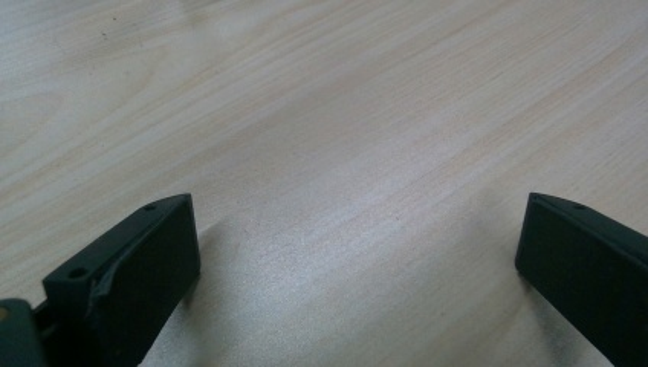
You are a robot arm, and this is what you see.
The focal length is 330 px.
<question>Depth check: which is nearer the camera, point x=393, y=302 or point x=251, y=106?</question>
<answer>point x=393, y=302</answer>
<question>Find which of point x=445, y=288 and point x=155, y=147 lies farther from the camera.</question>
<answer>point x=155, y=147</answer>
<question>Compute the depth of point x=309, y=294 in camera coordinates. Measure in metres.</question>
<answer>roughly 0.097 metres</answer>
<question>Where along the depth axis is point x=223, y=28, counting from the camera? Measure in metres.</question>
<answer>roughly 0.147 metres</answer>
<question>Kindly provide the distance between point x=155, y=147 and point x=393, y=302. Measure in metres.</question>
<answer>roughly 0.097 metres</answer>
